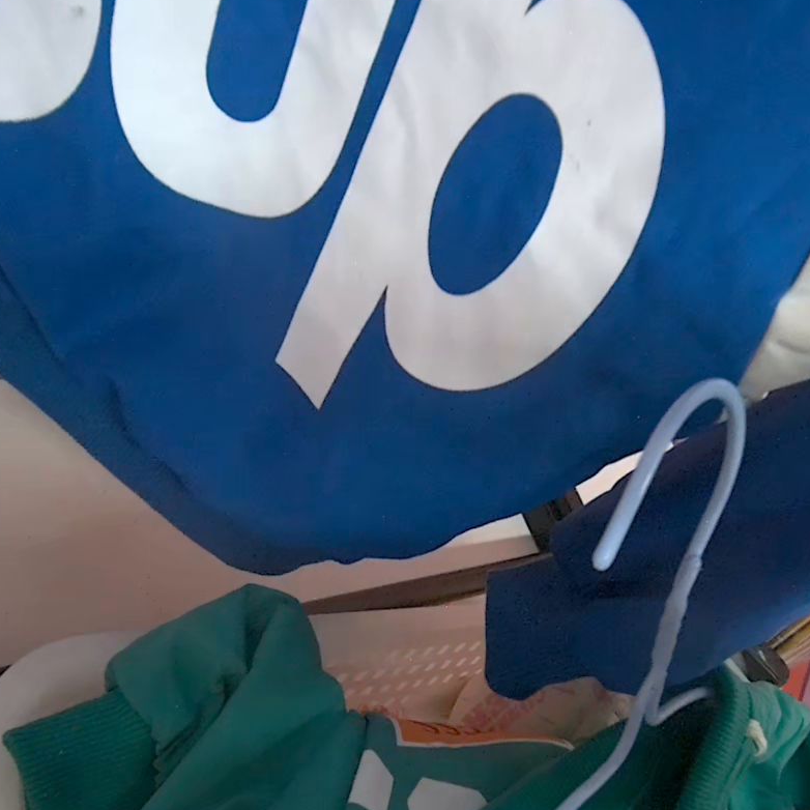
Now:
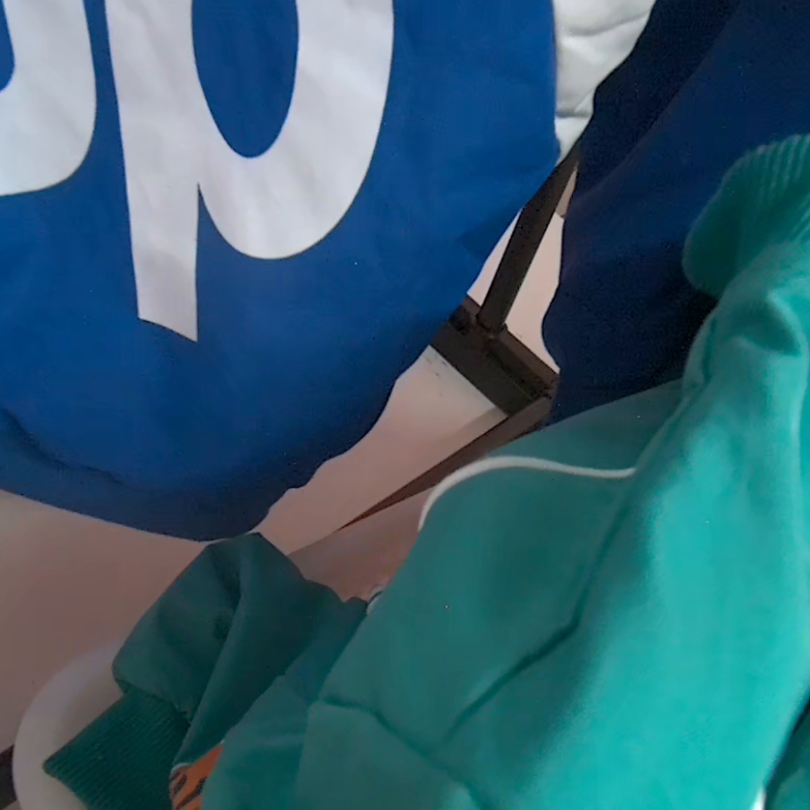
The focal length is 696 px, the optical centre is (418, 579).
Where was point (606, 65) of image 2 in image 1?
[790, 378]
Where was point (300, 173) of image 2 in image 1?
[484, 329]
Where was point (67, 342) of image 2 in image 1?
[200, 349]
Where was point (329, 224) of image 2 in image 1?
[488, 382]
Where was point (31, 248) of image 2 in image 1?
[209, 258]
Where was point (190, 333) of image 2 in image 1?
[316, 398]
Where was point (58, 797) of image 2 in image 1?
[4, 775]
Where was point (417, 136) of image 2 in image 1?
[605, 346]
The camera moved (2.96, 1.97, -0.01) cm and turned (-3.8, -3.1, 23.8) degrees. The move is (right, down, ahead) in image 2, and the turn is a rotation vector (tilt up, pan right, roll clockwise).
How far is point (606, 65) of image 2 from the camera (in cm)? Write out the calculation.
Same point in image 1: (790, 378)
Lens distortion: small, but non-square pixels can throw off triangulation
Estimated depth ≈ 17.5 cm
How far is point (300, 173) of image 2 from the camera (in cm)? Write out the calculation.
Same point in image 1: (484, 329)
Lens distortion: small, but non-square pixels can throw off triangulation
Estimated depth ≈ 18.8 cm
